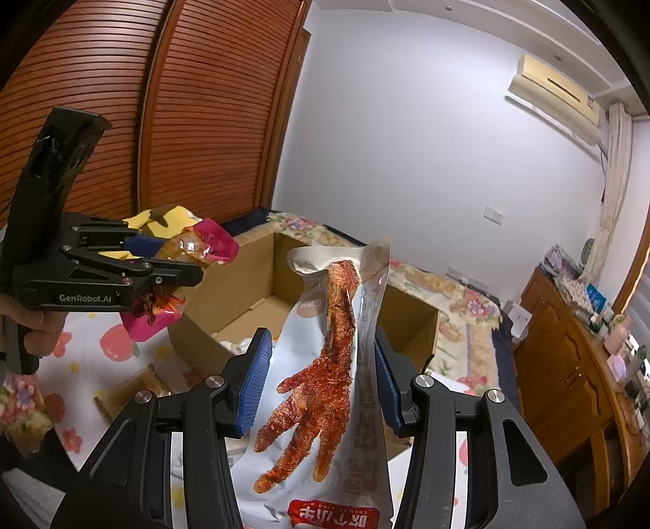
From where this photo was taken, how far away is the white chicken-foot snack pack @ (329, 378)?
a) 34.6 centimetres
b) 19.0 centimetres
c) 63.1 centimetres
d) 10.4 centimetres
d
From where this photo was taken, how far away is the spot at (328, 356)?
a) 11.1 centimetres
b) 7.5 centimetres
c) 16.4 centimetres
a
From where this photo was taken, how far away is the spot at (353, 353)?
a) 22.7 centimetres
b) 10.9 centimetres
b
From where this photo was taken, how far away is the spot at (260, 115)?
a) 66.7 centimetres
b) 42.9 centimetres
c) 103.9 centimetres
c
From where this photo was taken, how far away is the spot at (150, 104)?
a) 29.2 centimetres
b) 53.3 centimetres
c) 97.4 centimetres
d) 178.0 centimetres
b
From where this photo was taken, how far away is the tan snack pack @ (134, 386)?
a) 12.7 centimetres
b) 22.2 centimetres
b
